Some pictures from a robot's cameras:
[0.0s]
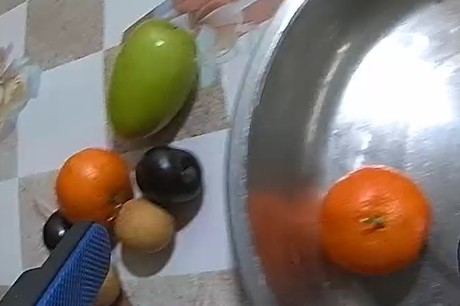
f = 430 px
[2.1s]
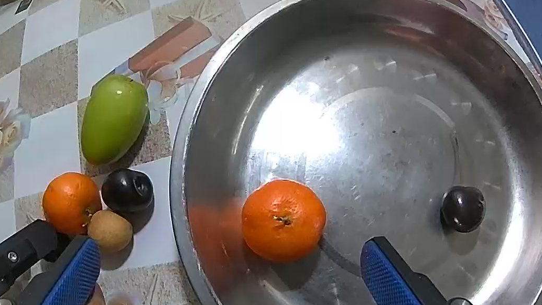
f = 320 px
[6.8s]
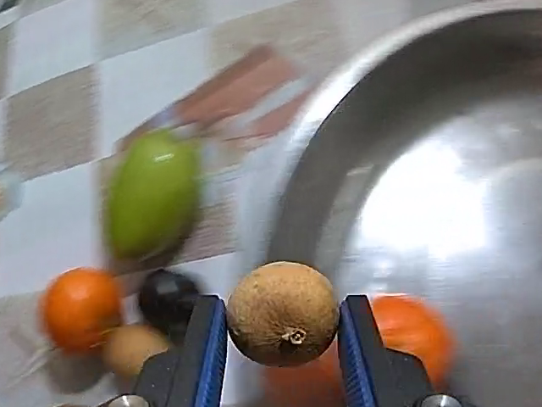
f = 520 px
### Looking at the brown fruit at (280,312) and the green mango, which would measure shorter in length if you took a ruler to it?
The brown fruit.

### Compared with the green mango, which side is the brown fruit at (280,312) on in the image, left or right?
Right.

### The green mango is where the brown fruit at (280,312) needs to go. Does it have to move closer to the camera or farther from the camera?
Farther.

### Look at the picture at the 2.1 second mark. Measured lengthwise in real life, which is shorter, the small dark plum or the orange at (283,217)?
The small dark plum.

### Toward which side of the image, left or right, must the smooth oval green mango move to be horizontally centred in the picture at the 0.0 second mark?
Right.

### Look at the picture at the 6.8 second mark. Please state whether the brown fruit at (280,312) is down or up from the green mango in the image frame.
Down.

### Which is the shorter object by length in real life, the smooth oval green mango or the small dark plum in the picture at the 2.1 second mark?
The small dark plum.

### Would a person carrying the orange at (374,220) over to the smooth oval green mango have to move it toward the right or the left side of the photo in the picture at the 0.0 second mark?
Left.

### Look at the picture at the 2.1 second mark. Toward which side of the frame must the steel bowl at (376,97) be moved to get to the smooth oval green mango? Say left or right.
Left.

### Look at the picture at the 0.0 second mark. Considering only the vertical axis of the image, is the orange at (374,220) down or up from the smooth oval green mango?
Down.

